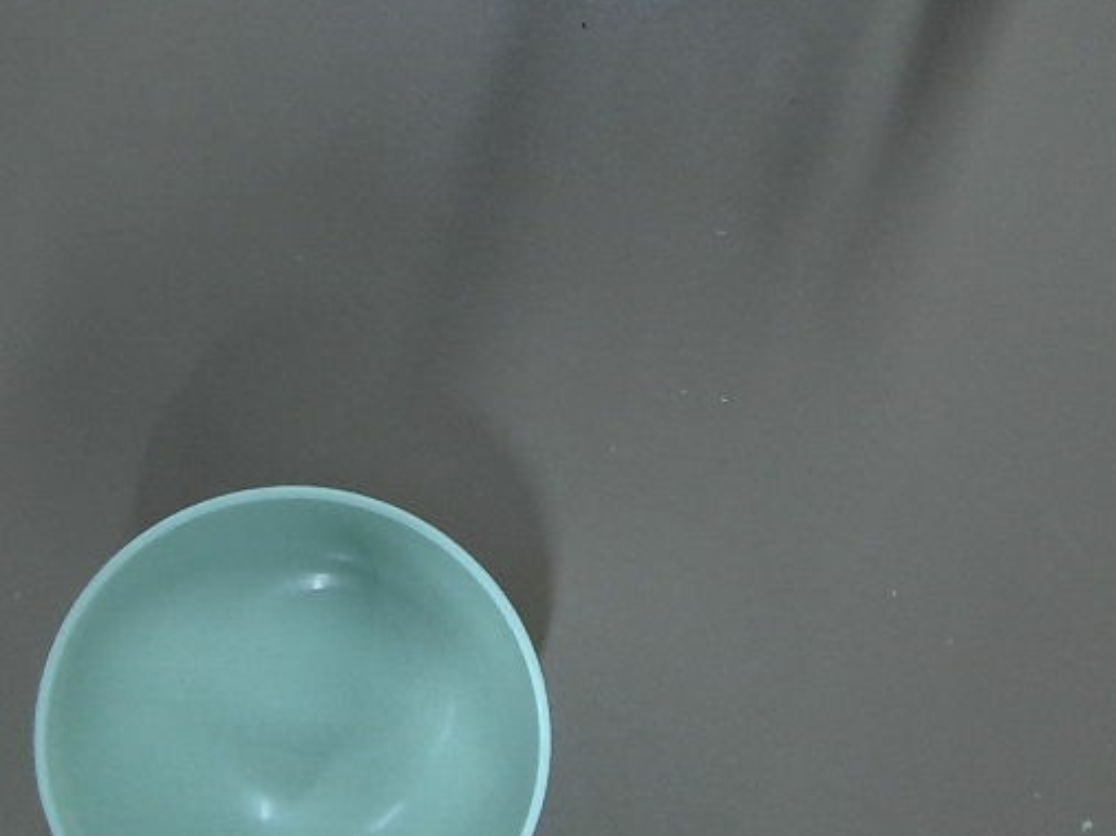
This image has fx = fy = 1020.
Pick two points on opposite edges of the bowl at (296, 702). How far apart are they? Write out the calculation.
Real span ≈ 13.1 cm
Edges: (40, 694), (545, 694)
Span in the image = 545 - 40 = 505 px
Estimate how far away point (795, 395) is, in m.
0.322
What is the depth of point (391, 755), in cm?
31.5
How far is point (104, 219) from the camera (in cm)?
31.6
